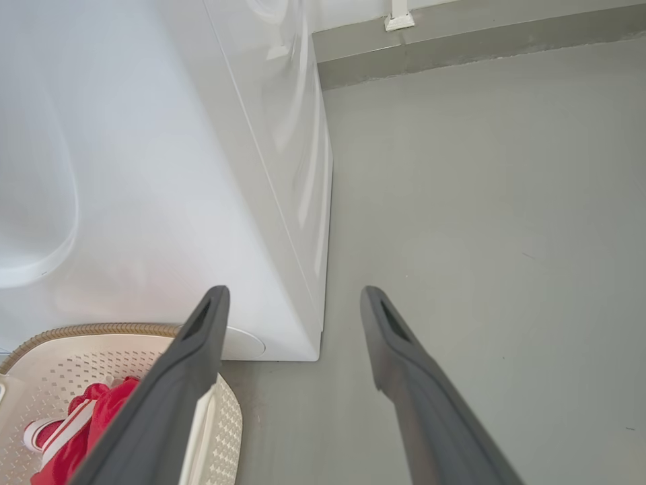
Measure the surface at (x=465, y=212) to the surface at (x=281, y=269), straight line. [cm] 40.8 centimetres.
At what distance from the camera does the surface at (x=47, y=435) appear? [cm] 31.3 centimetres.
Calculate the distance from the surface at (x=205, y=229) to the surface at (x=49, y=403). [cm] 38.8 centimetres.
I'd like the distance from the camera to the surface at (x=281, y=269). [cm] 28.1 centimetres.
Judging by depth only, is the surface at (x=465, y=212) nearer to the viewer than the surface at (x=50, y=459)? (yes/no) No.
Compute the depth of the surface at (x=49, y=403) in camera coordinates. [cm] 37.8 centimetres.
